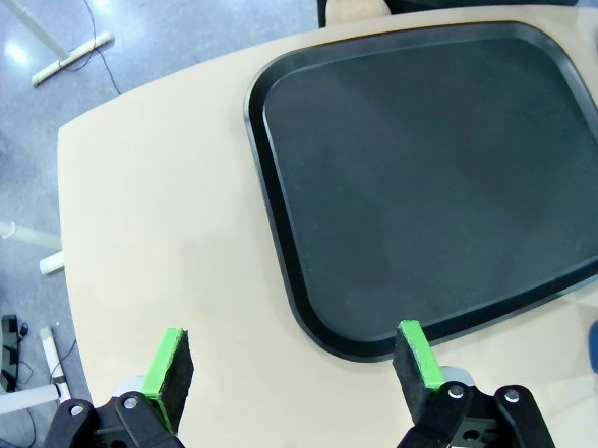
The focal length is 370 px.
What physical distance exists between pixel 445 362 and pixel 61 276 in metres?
1.46

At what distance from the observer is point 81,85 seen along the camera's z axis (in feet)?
4.68

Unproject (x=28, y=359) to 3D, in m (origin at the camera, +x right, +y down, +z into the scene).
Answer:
(-1.145, 0.568, 1.186)

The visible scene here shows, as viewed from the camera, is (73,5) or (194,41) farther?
(73,5)

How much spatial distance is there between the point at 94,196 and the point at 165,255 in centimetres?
9.9

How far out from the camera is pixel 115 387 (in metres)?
0.27

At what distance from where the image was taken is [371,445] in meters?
0.25

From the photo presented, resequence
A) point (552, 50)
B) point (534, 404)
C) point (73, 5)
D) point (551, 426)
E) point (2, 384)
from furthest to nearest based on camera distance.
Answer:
point (73, 5) > point (2, 384) > point (552, 50) > point (551, 426) > point (534, 404)

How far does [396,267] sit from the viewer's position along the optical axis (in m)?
0.27

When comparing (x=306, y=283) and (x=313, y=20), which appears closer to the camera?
(x=306, y=283)

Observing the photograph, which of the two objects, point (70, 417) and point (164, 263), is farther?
point (164, 263)

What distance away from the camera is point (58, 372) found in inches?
45.09

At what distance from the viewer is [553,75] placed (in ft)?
0.97

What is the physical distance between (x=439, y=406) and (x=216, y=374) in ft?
0.74

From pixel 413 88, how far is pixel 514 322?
217 mm

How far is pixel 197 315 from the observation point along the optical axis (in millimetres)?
280

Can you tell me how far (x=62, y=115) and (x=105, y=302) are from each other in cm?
156.2

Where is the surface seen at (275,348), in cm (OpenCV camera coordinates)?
(-1.8, 9.5, 27.0)

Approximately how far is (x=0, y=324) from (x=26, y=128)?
37.73 inches

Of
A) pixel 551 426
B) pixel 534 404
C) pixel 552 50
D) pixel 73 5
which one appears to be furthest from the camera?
pixel 73 5

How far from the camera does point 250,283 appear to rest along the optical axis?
0.28 m

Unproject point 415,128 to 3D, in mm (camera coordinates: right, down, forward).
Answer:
(98, -81, 293)

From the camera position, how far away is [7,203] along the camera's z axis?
1375mm
